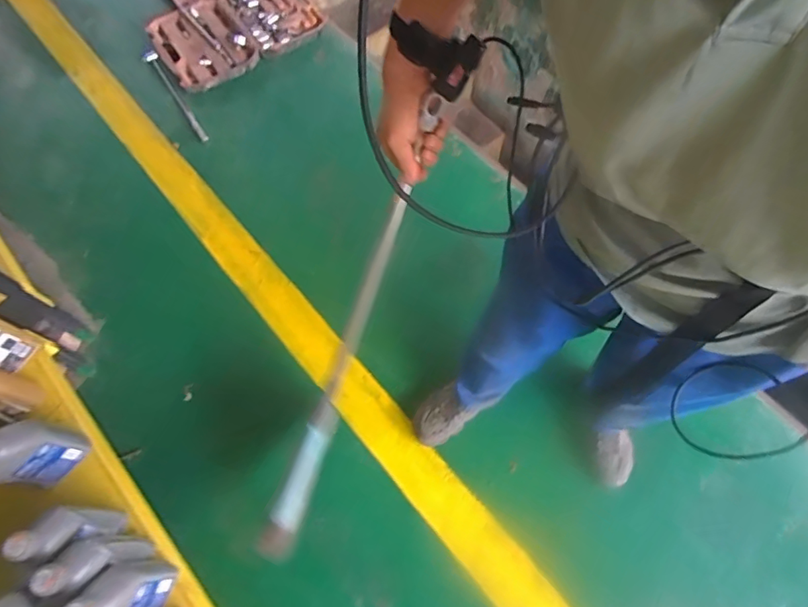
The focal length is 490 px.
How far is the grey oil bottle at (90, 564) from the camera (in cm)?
78.8
